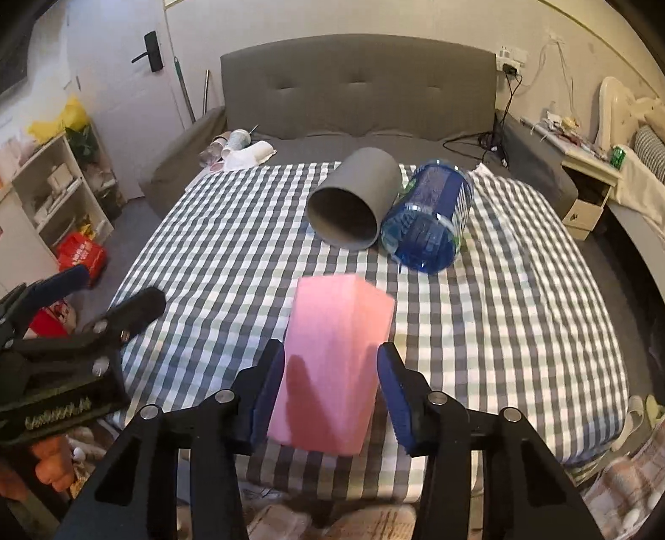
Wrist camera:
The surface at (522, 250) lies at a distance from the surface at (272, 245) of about 27cm.
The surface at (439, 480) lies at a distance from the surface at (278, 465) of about 13cm.
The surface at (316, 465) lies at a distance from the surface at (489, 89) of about 123cm.
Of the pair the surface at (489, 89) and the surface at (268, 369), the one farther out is the surface at (489, 89).
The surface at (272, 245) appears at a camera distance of 26cm.
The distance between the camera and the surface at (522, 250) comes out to 23cm.
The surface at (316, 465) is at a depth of 13cm.
